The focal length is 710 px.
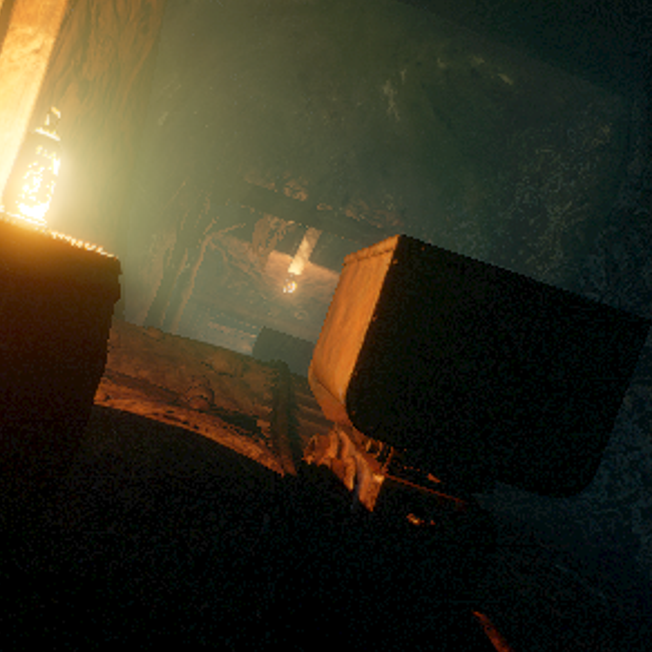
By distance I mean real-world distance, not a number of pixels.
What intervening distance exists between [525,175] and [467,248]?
6.26 ft

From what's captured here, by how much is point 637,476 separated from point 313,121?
7083mm

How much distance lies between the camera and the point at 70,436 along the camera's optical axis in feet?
7.06

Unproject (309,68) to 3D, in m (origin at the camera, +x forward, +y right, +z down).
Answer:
(9.72, -0.28, -3.48)

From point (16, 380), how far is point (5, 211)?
41.4 inches

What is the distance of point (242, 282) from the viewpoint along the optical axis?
59.0 feet

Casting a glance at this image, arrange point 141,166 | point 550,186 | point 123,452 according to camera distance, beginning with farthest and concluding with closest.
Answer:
point 550,186 → point 141,166 → point 123,452

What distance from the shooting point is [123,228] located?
25.8 feet

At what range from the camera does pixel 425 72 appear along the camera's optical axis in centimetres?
924

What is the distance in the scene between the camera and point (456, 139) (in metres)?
10.6

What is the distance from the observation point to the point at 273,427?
19.0ft

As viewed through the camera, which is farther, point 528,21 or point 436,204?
point 436,204

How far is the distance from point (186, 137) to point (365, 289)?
8406 mm

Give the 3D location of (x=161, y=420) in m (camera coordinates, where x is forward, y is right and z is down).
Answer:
(4.67, -1.11, 0.63)

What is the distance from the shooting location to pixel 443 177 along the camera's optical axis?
455 inches

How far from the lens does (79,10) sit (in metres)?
4.97

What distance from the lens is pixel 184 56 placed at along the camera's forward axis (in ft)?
29.6

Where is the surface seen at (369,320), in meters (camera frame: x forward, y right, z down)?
(2.77, 0.15, -0.02)

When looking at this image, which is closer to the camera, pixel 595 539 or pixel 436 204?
pixel 595 539

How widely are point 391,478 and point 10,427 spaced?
161 cm

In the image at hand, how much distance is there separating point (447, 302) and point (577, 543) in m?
4.02

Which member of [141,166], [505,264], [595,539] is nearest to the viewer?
[595,539]
